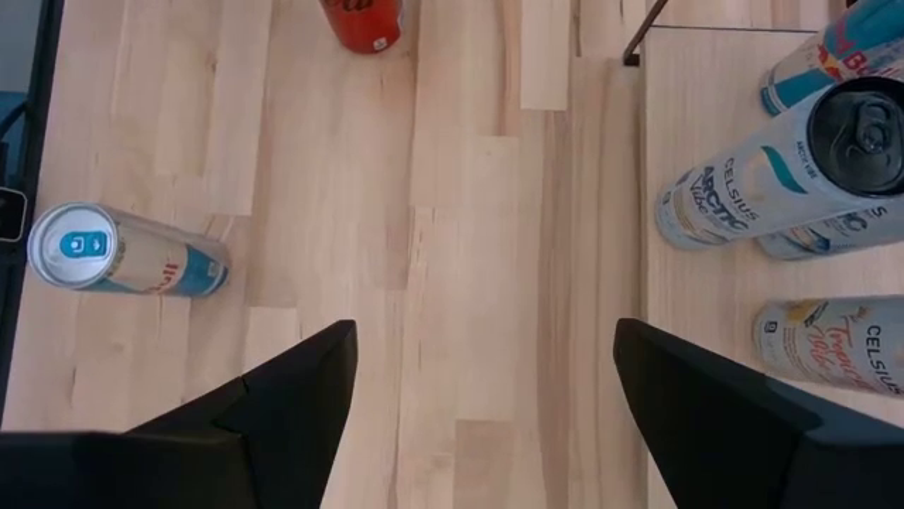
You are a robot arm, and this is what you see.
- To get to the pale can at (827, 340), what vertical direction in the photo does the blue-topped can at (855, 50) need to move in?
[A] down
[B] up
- [A] down
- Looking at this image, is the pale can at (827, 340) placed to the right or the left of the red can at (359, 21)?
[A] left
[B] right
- [B] right
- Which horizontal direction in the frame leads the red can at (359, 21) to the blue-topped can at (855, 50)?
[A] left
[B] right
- [B] right
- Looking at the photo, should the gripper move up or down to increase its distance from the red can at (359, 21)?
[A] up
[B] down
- [B] down
